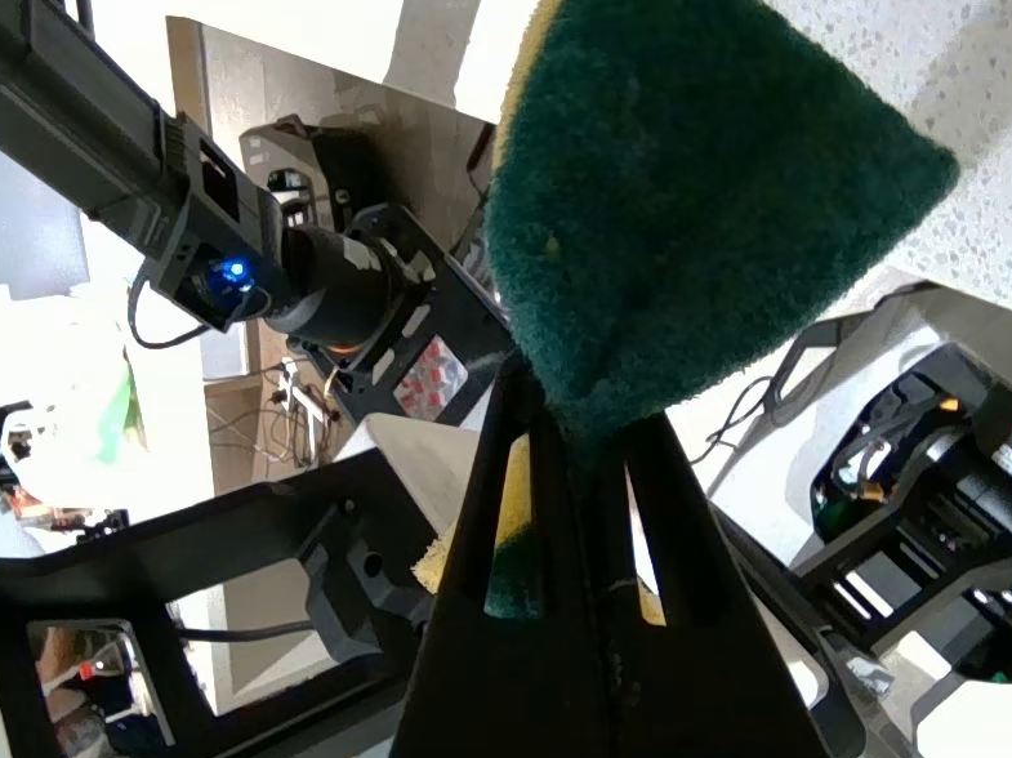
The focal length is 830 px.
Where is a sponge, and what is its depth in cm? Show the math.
Pixel: (681, 170)
Edges: (525, 357), (792, 25)
Span in the image = √((792 - 525)² + (357 - 25)²) = 426 px
True span ≈ 5.0 cm
Distance = focal length × true span / span in the image = 830 × 5.0 / 426 = 9.7 cm
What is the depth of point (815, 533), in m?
1.125
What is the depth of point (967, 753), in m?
0.996
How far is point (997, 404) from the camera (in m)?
0.895
